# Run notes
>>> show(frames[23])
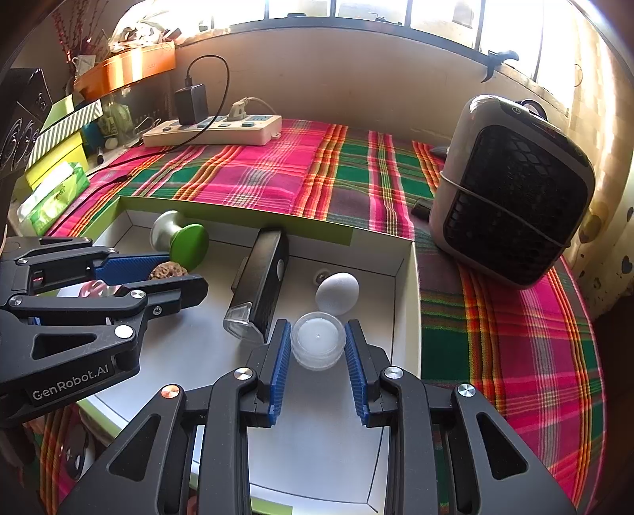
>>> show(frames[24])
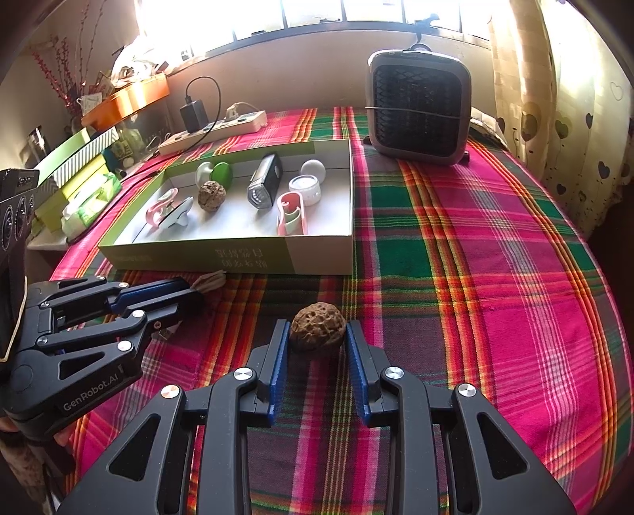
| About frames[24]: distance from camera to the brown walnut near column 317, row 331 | 10.6 cm |
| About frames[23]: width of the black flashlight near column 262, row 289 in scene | 2.5 cm |
